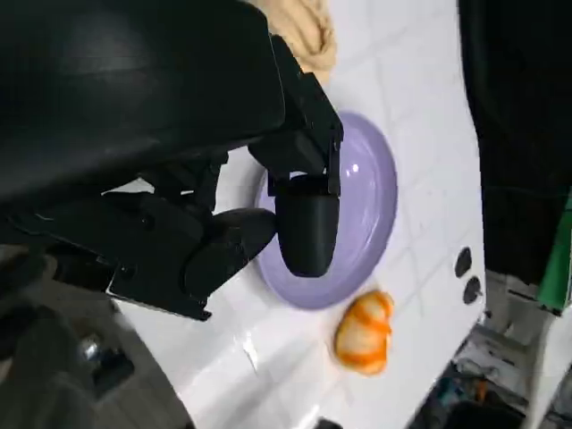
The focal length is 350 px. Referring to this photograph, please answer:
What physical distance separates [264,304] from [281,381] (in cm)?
10.3

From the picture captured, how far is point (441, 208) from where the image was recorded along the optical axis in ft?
1.74

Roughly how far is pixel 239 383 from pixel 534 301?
89.4 cm

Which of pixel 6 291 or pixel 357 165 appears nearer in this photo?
pixel 357 165

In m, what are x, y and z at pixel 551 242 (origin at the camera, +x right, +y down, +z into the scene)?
(0.604, 0.062, 0.806)

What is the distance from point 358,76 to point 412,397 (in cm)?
53.8

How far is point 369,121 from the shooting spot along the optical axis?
343mm

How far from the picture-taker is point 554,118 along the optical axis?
69.5 cm

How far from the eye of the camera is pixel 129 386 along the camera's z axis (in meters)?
0.98

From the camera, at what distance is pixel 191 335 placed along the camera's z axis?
294 mm

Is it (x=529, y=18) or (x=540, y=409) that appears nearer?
(x=529, y=18)

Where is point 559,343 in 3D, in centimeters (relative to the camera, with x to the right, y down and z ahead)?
(78.0, 37.3, 101.2)

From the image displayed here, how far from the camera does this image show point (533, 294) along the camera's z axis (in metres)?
0.91

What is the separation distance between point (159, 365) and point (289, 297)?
12.7cm

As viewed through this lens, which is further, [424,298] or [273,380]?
[424,298]

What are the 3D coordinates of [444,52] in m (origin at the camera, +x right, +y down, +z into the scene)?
(0.198, -0.212, 0.450)

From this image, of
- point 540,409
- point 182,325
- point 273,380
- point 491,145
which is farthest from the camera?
point 540,409

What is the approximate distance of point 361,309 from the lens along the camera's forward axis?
1.397 feet

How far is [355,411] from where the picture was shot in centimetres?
49.1

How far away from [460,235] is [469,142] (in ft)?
0.51

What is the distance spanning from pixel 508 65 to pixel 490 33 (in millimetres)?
75

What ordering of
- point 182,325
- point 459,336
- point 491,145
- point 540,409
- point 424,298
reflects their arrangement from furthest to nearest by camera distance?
point 540,409
point 491,145
point 459,336
point 424,298
point 182,325

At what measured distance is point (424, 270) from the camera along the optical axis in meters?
0.54
